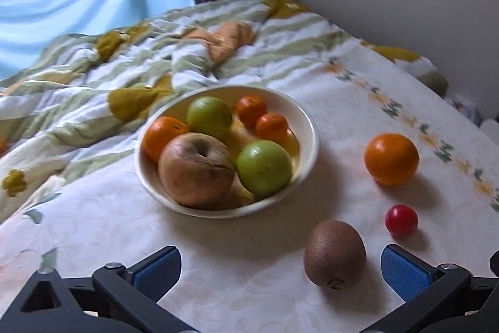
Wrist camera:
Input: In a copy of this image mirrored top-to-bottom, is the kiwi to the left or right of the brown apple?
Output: right
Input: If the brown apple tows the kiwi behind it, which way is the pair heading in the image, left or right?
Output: left
